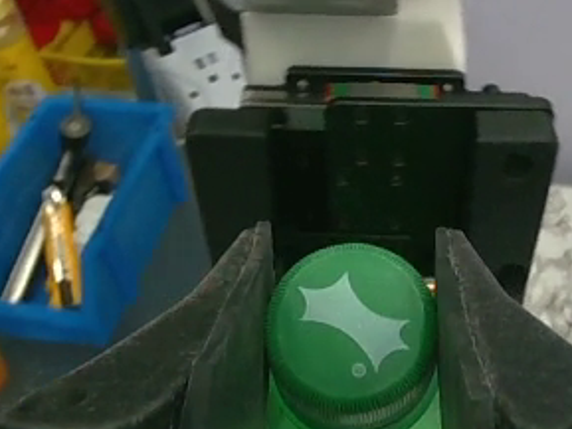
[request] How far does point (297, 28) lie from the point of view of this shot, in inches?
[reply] Somewhere near 8.0 inches.
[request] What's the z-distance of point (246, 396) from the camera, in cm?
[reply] Estimated at 9.3 centimeters.
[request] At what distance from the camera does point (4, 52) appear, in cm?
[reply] Maybe 85.1 centimeters.
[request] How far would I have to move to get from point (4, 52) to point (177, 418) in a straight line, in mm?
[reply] 850 millimeters
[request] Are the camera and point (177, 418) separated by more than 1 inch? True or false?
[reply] true
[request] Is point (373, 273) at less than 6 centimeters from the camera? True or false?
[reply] false
